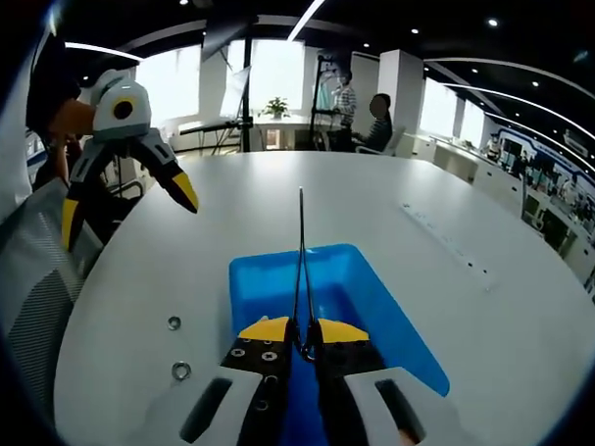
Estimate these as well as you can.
Estimate the extra distance from the camera to the spot at pixel (163, 183) compared with the spot at pixel (406, 355). Report lengths in millimetres.
=> Depth difference is 83mm.
From where the camera is, is the spot at pixel (179, 111) the more distant one compared to the spot at pixel (461, 241)? True or false?
=> true
closer to camera: the spot at pixel (482, 243) or the spot at pixel (316, 58)?
=> The spot at pixel (482, 243), it seems.
